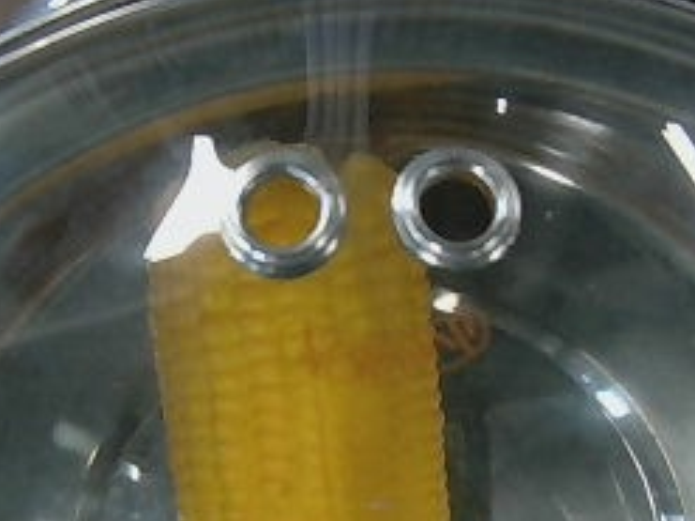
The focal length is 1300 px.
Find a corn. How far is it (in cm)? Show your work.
Pixel: (299, 384)
Edges: (168, 450), (439, 412)
Span in pixels = √((439 − 168)² + (450 − 412)²) = 274 px
Real span ≈ 4.8 cm
Depth = focal length × real span ÷ span in pixels = 1300 × 4.8 ÷ 274 = 22.8 cm
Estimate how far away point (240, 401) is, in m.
0.219
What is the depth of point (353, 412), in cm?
21.9
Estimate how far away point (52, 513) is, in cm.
26.2
